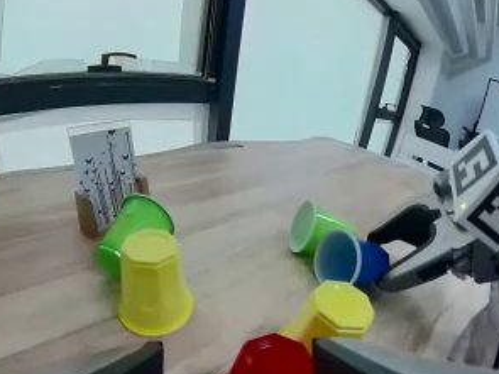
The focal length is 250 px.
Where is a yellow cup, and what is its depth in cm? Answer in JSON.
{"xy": [154, 295], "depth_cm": 20.0}
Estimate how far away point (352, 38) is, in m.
1.456
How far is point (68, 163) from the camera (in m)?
0.801
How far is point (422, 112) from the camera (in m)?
2.098
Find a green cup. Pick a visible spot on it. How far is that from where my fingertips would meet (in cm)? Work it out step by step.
Where the fingertips would meet: pixel (247, 330), depth ~ 11.0 cm
Green cup: pixel (141, 214), depth ~ 27.4 cm
Forward = object depth - fingertip depth = 27.4 - 11.0 = 16.4 cm
Right of the fingertips ~ -10.7 cm
Down from the fingertips ~ -5.2 cm
Total distance = sqrt(forward**2 + right**2 + down**2) = sqrt(16.4**2 + (-10.7)**2 + (-5.2)**2) = 20.3 cm
